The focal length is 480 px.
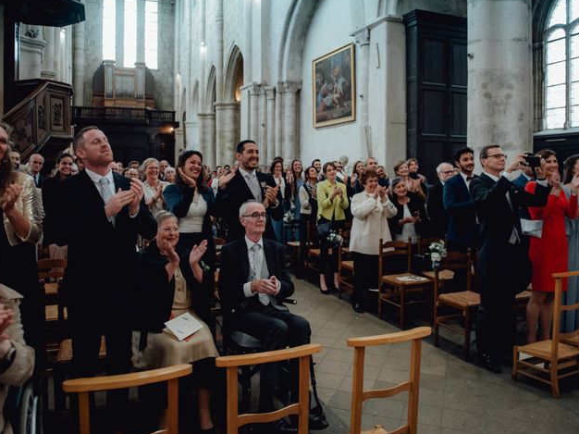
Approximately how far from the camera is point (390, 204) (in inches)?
229

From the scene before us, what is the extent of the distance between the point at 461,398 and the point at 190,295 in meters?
2.14

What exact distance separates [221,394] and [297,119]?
482 inches

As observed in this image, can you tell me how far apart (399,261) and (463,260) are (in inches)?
39.4

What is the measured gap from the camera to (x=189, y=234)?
4336 mm

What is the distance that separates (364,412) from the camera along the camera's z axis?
336 cm

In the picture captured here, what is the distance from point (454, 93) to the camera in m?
10.2

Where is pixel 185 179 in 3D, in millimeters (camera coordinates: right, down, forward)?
(-897, -319, 4117)

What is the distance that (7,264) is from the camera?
255 cm

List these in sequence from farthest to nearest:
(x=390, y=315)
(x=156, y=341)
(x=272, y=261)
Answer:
(x=390, y=315), (x=272, y=261), (x=156, y=341)

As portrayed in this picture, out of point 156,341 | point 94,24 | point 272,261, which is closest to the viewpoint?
point 156,341

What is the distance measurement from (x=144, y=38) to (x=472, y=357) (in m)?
31.2

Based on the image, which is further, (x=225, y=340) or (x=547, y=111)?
(x=547, y=111)

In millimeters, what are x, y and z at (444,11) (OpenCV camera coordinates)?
(3334, -4419, 10277)

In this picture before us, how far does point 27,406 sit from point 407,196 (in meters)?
5.10

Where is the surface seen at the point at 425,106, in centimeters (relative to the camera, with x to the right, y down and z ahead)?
(282, -228, 989)

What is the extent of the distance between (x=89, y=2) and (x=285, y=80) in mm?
20690

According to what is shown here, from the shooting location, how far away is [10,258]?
2.55m

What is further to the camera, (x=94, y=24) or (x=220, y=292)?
(x=94, y=24)

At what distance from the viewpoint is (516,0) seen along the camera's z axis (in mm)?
6743

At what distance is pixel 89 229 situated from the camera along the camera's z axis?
8.48 feet

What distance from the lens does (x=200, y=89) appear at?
23.7m

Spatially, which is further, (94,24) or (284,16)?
(94,24)
